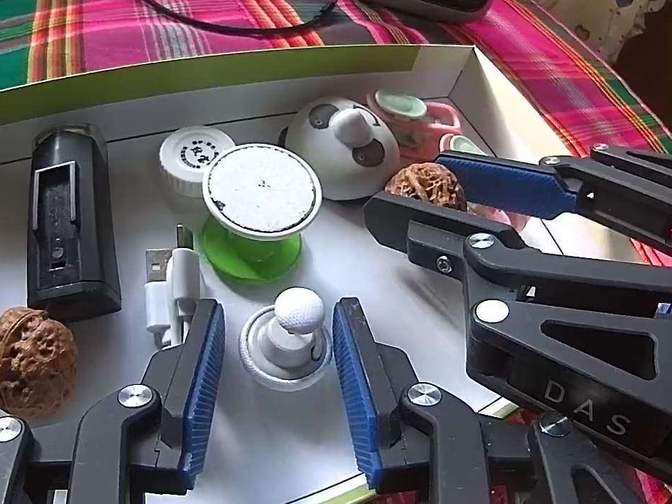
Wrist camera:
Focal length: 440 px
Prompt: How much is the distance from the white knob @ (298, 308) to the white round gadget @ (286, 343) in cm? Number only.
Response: 1.3

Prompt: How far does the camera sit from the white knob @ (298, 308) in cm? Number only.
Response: 10.2

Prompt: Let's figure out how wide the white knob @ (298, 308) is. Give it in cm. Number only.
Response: 1.2

